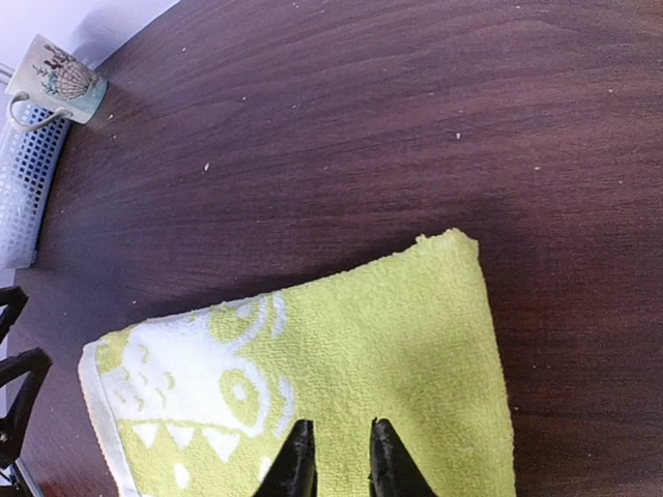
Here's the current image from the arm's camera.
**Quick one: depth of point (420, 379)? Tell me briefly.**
10.8 cm or so.

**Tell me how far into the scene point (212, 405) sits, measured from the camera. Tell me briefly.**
Looks like 14.7 cm.

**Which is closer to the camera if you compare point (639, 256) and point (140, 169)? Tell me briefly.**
Point (639, 256).

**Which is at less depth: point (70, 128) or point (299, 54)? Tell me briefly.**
Point (299, 54), it seems.

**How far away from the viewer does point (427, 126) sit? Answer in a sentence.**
The depth is 15.2 cm.

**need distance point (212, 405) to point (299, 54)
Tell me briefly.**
Around 21.2 cm, point to point.

